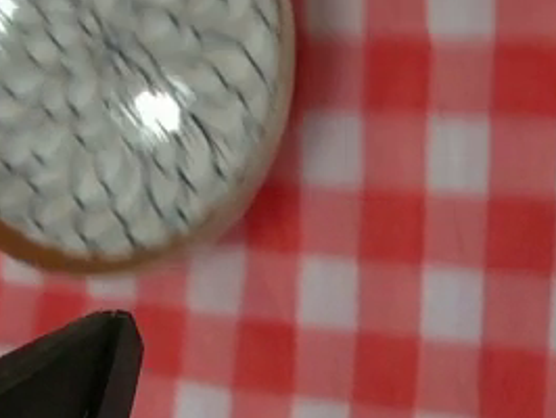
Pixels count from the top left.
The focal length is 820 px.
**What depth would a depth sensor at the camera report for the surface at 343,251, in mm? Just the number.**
364

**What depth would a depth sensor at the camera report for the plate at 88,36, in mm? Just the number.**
399

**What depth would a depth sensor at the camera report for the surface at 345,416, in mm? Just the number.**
363

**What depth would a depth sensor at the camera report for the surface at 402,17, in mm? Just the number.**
341

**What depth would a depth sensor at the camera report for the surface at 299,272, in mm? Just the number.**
372

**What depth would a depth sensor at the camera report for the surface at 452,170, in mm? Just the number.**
341

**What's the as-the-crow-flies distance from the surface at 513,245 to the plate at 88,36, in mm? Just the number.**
218

